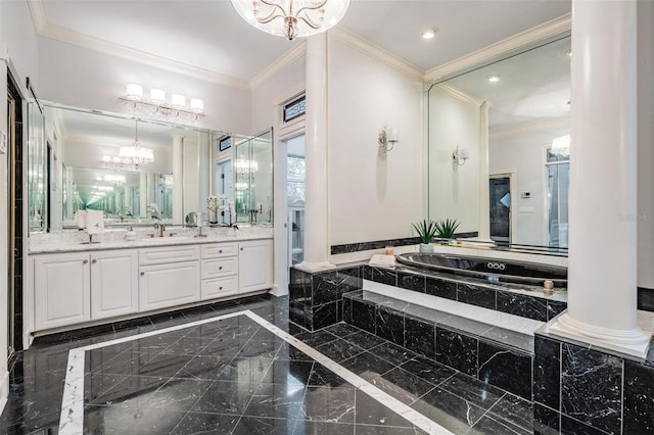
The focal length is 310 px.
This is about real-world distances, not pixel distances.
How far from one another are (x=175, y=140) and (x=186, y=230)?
1145 millimetres

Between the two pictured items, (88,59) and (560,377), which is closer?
(560,377)

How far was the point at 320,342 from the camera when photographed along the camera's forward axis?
259 cm

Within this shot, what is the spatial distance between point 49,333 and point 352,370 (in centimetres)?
269

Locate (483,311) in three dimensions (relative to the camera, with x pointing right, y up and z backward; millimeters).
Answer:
(1165, -702, -2303)

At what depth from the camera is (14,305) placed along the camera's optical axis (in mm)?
2412

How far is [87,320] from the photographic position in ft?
9.30

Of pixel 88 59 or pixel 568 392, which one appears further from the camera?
pixel 88 59

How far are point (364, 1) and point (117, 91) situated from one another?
2.85 m

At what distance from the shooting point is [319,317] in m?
2.88

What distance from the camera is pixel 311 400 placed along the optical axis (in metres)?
1.80

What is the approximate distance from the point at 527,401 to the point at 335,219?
209 centimetres

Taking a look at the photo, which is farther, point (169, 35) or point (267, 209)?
point (267, 209)

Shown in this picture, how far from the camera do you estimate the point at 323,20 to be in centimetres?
193

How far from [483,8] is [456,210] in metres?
2.19

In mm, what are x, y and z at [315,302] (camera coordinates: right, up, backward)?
(-108, -786, -2855)

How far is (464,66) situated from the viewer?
381cm

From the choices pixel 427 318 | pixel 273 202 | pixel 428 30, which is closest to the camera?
pixel 427 318

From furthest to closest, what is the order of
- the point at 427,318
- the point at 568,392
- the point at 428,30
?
1. the point at 428,30
2. the point at 427,318
3. the point at 568,392

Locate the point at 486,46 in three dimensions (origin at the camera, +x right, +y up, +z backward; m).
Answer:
(1.81, 1.94, -3.52)

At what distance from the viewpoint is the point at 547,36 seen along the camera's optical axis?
3104 mm

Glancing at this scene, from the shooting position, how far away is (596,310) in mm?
1460

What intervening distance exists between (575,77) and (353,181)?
211 cm
